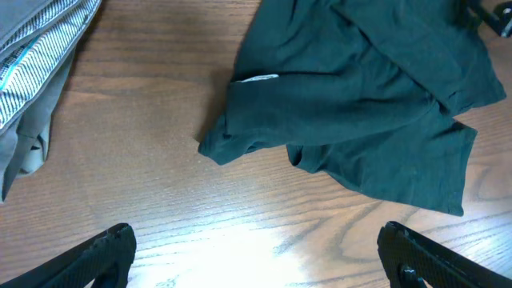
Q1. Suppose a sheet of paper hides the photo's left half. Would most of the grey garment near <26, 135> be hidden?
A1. yes

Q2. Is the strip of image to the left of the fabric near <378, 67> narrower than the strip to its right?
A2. no

